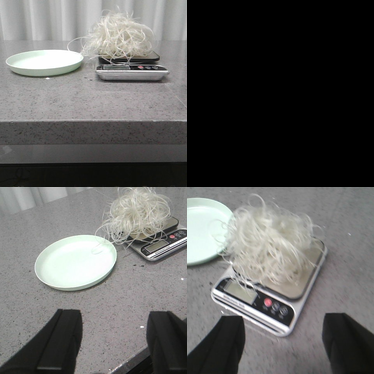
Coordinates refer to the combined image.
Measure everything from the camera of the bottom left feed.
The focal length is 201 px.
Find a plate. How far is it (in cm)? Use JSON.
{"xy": [76, 261], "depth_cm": 46.8}
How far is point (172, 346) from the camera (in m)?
0.087
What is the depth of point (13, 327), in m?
0.358
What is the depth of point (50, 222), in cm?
62.7
